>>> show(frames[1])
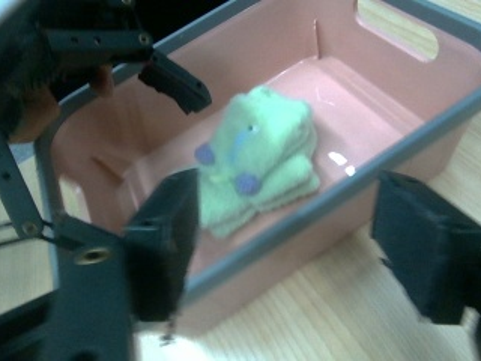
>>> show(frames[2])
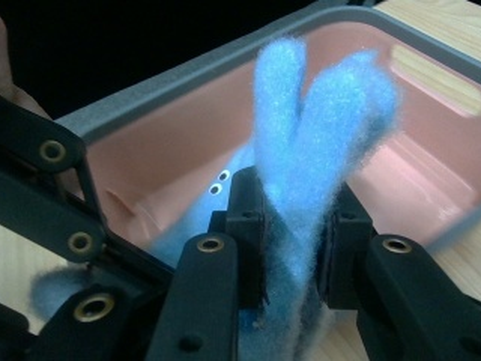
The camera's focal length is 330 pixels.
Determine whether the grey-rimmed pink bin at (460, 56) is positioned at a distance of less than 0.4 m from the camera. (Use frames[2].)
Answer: yes
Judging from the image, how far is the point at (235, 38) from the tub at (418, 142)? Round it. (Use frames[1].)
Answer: 0.19 m
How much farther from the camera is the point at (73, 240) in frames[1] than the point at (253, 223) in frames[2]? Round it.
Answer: 0.08 m
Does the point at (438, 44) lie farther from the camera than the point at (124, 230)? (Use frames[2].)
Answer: no
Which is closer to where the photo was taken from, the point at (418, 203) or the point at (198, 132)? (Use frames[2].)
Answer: the point at (418, 203)
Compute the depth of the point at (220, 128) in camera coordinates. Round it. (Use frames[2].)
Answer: 0.29 m
